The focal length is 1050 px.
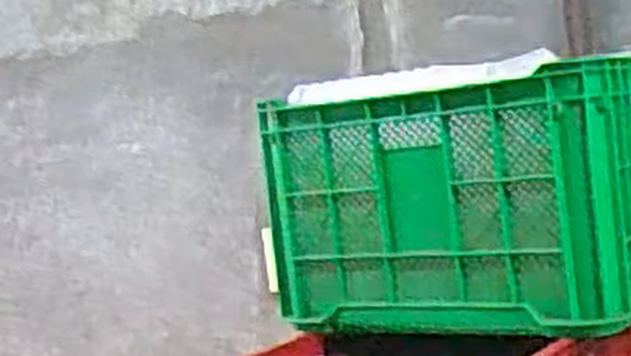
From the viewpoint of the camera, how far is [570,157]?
1.193m

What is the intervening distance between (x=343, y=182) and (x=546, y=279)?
31.4 centimetres

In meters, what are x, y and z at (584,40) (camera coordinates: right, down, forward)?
(0.418, -0.214, 1.593)

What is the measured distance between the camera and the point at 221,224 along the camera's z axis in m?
2.113

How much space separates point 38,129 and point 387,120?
1.250m

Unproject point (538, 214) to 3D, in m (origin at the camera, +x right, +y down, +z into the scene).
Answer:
(0.267, 0.044, 1.241)

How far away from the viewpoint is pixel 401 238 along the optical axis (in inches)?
53.22

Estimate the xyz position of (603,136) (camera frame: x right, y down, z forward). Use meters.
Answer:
(0.339, -0.048, 1.207)

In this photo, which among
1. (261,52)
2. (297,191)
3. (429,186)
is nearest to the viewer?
(429,186)

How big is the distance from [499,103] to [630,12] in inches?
16.37

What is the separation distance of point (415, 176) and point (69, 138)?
4.017 feet

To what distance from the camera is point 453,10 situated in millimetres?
1733

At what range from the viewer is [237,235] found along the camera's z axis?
82.40 inches

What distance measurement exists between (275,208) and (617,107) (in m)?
0.502

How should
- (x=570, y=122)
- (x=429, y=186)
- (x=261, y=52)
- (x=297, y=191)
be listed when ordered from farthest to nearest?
1. (x=261, y=52)
2. (x=297, y=191)
3. (x=429, y=186)
4. (x=570, y=122)

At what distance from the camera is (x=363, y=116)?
1.391m

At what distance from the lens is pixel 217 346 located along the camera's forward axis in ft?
6.972

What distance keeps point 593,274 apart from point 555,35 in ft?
1.867

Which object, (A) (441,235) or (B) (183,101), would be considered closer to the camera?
(A) (441,235)

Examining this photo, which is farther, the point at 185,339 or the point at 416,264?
the point at 185,339

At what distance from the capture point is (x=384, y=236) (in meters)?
1.364

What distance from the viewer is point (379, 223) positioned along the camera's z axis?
1.363 meters

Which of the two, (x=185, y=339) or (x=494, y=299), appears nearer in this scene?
(x=494, y=299)
